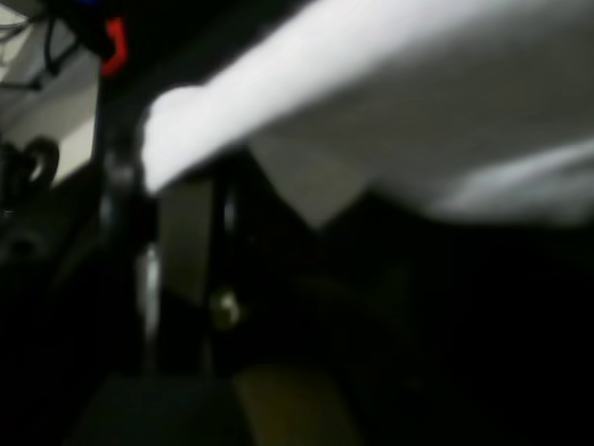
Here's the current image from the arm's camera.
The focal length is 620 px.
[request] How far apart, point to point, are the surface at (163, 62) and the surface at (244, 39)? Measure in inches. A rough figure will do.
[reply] 4 in
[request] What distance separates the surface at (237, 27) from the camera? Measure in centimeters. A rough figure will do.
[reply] 41 cm
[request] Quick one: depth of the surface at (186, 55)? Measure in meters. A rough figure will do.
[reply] 0.44 m
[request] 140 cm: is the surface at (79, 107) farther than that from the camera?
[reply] no
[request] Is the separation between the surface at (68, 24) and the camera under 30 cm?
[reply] no
